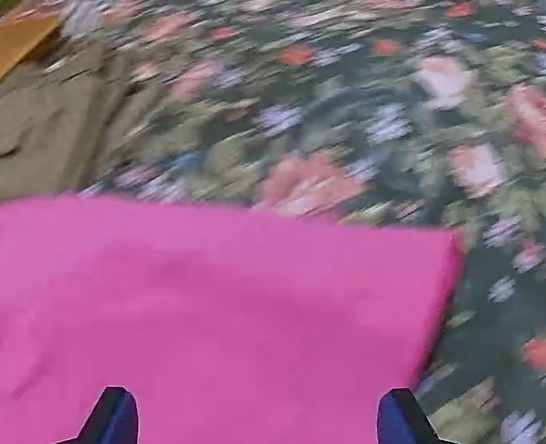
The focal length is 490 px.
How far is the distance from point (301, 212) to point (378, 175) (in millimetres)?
51

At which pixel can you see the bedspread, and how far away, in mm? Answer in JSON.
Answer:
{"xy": [505, 135], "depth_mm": 288}

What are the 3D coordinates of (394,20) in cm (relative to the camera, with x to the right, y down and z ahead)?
(9.7, -16.4, 36.1)

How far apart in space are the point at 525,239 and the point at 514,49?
0.540ft

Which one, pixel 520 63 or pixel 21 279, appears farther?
pixel 520 63

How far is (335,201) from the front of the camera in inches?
11.37

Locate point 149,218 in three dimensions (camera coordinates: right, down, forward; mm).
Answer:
(-66, -3, 254)

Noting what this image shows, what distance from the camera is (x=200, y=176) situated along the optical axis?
0.32m

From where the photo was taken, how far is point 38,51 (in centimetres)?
75.1

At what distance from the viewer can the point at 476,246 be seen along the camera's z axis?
0.838 feet

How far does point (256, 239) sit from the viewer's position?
9.42 inches

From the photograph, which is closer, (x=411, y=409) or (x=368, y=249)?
(x=411, y=409)

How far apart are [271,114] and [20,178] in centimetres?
19.3

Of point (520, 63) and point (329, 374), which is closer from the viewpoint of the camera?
point (329, 374)

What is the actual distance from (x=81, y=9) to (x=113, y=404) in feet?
3.24

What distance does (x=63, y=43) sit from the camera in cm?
83.0

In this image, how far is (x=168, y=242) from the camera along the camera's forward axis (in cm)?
23.4

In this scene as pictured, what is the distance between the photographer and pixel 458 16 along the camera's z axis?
1.259ft
